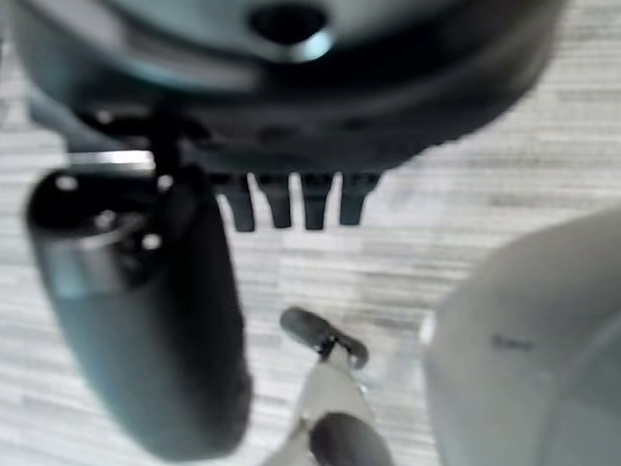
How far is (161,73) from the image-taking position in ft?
0.150

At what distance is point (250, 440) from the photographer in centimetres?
63.6

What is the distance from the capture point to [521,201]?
0.565 meters

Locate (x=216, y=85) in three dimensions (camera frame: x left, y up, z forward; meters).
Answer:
(0.014, 0.023, 0.047)

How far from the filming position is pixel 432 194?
59.9 centimetres

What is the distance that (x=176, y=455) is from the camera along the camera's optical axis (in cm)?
8.1

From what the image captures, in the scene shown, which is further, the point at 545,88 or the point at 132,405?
the point at 545,88

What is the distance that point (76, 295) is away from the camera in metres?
0.053

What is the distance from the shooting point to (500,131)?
1.919 ft

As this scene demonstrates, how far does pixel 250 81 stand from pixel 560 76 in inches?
29.66

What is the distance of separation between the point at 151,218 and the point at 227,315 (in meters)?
0.032

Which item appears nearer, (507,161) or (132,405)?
(132,405)

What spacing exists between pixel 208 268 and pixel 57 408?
1.014 m

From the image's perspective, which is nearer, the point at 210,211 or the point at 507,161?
the point at 210,211

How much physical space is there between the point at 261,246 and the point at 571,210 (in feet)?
1.940

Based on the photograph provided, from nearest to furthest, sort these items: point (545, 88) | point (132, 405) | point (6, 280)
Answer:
point (132, 405) → point (545, 88) → point (6, 280)

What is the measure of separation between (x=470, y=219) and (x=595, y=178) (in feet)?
0.719

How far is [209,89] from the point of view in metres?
0.048

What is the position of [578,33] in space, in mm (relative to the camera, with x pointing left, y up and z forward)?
(-498, 370, 567)

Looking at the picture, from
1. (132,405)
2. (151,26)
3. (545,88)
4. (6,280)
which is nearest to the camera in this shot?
(151,26)

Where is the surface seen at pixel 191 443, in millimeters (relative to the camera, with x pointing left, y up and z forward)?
(32, -57, 80)

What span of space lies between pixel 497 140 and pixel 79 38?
683mm

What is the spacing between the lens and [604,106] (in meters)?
0.549
